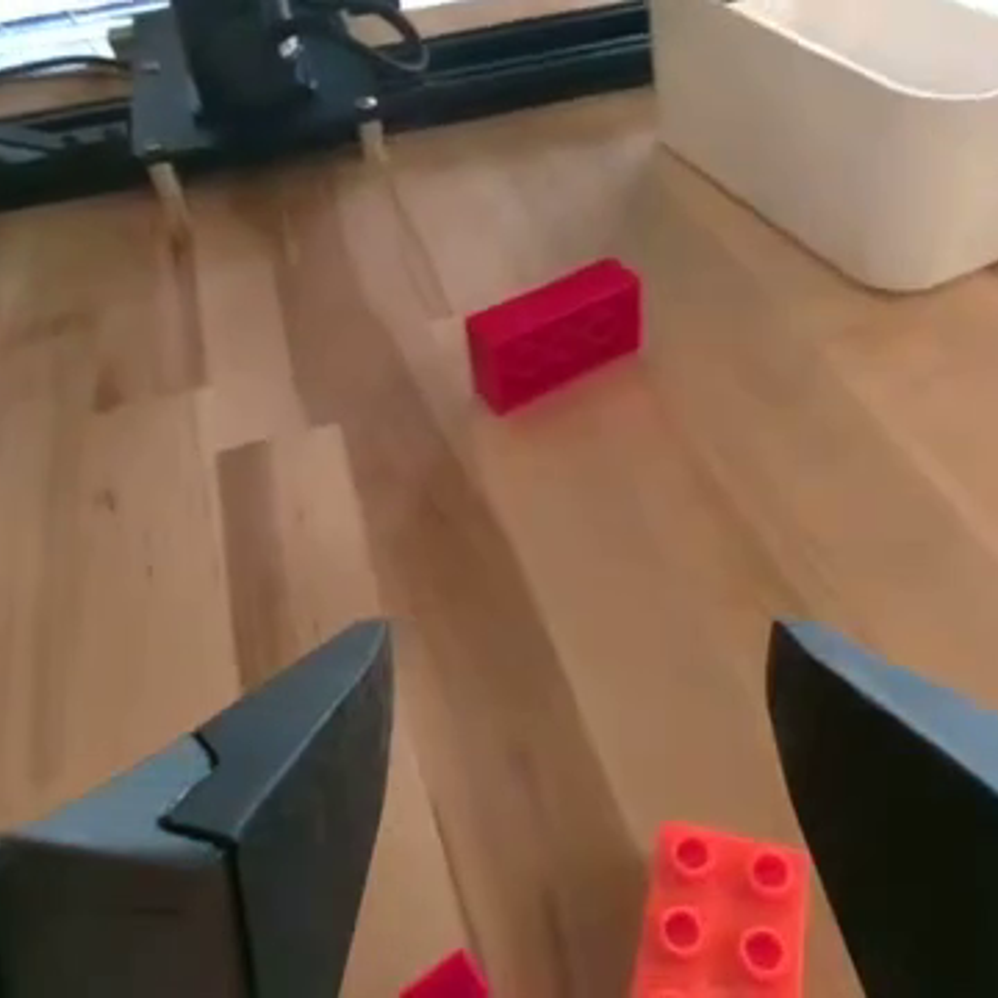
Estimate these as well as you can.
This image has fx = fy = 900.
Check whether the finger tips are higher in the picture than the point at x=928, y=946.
yes
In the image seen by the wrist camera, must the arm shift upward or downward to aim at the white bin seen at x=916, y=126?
up
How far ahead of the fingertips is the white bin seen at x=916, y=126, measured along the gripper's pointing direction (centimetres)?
23.2
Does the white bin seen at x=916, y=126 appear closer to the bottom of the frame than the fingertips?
no
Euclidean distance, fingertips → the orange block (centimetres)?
10.3
